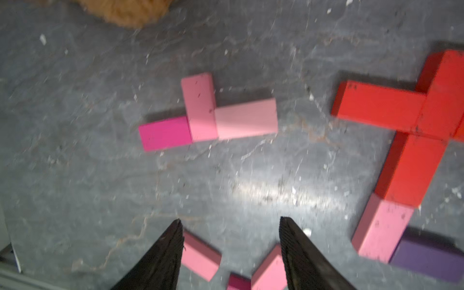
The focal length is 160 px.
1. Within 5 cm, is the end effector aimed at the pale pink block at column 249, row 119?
Yes.
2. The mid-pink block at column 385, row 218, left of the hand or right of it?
Right.
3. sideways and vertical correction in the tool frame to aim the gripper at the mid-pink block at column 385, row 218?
Right by 146 mm / down by 43 mm.
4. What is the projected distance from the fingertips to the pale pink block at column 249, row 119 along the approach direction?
About 86 mm.
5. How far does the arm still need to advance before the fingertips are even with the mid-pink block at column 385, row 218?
About 42 mm.
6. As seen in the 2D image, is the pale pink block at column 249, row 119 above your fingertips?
Yes.
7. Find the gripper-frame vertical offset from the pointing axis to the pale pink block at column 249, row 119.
Up by 33 mm.
